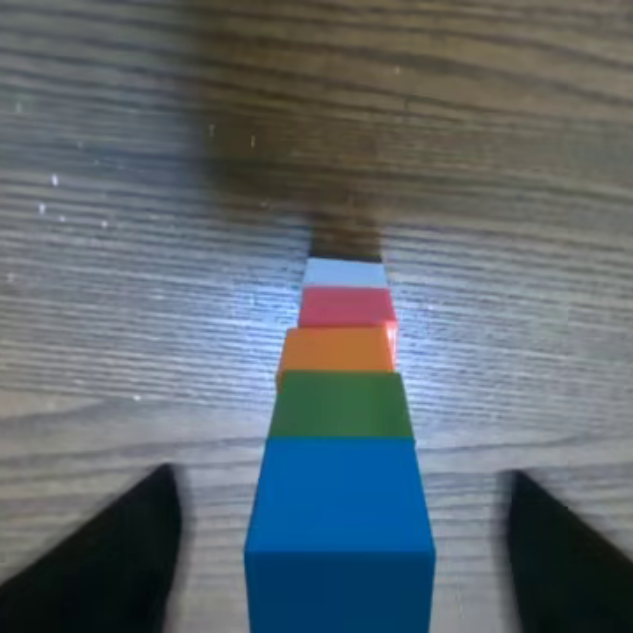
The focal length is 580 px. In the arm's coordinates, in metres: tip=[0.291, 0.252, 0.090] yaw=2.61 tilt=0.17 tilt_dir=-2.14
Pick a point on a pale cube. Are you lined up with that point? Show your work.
Pale cube: pixel (343, 273)
Spot straight below the gripper: (342, 499)
Gap right in the image: about -0.001 m
Gap up in the image: about 0.017 m
Image right, in the arm's axes = (cos(yaw), sin(yaw)) = (cos(2.61), sin(2.61)) = (-0.862, 0.507)
Image up, in the arm's axes = (-sin(yaw), cos(yaw)) = (-0.507, -0.862)
Move = gap right * image right + gap up * image up = -0.001 * (-0.862, 0.507) + 0.017 * (-0.507, -0.862) = (-0.008, -0.015) m
Goal = tip + move = (0.291, 0.252) + (-0.008, -0.015) = (0.283, 0.237) m
Distance to move = sqrt((-0.008)^2 + (-0.015)^2) = 0.017 m
Lined up (within 0.02 m)? 0.017 < 0.02, so yes
